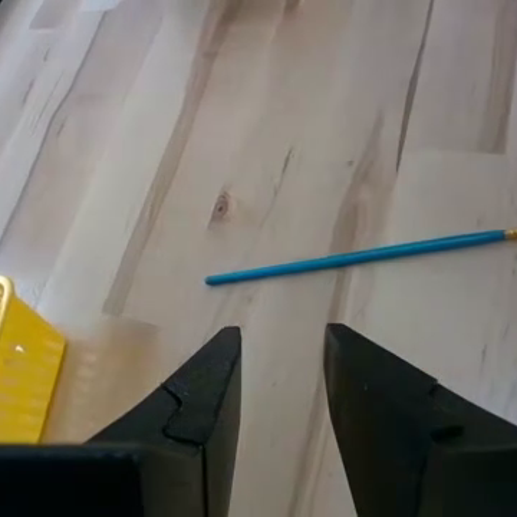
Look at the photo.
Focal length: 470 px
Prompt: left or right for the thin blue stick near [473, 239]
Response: right

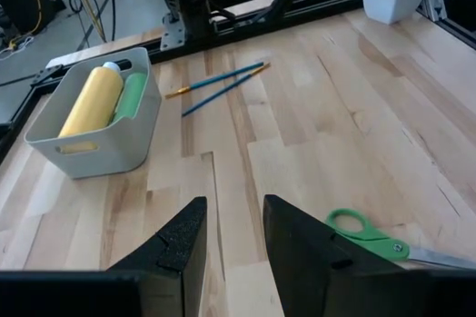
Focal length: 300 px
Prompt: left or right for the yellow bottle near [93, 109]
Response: left

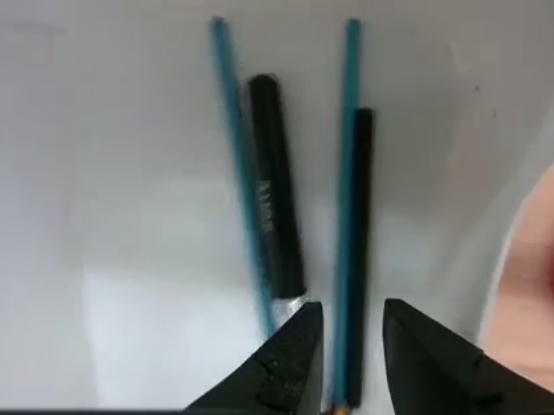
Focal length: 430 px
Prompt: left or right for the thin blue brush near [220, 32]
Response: left

